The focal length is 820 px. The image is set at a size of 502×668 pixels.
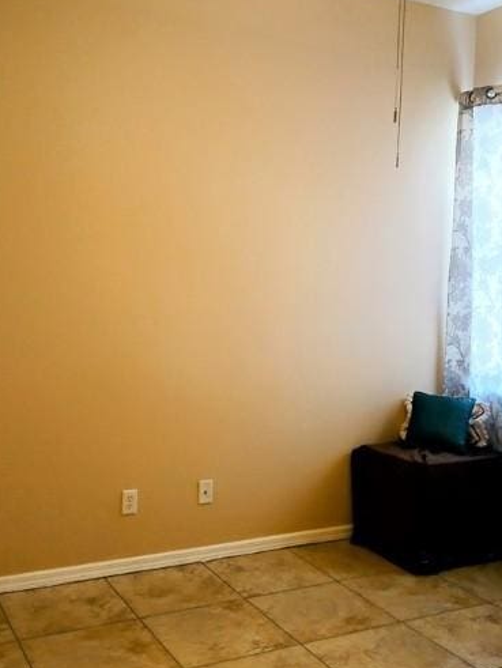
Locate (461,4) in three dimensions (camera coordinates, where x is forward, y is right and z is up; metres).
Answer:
(4.19, 1.09, 1.70)

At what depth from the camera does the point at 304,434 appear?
407 centimetres

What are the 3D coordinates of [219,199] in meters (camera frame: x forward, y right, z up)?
(3.76, -0.14, 0.62)

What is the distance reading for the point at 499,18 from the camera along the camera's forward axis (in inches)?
166

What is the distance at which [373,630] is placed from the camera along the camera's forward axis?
3161mm

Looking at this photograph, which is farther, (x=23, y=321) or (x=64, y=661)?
(x=23, y=321)

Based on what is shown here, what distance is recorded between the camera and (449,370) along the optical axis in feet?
14.1

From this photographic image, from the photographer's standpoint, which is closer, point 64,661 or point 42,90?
point 64,661

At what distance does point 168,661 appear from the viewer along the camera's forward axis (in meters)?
2.87

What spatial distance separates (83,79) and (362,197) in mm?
1484

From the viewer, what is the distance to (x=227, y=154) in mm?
3762

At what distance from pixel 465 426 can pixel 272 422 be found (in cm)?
94

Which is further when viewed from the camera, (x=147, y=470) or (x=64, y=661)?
(x=147, y=470)

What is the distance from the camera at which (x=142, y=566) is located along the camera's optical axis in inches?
146

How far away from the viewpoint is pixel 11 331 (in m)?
3.38

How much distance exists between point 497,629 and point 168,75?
2.70 meters

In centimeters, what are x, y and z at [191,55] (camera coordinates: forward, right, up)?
(365, -27, 124)

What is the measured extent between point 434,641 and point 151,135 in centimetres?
239

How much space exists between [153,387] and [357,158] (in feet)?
5.05

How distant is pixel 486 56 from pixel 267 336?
6.32 feet

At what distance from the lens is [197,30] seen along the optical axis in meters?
3.66
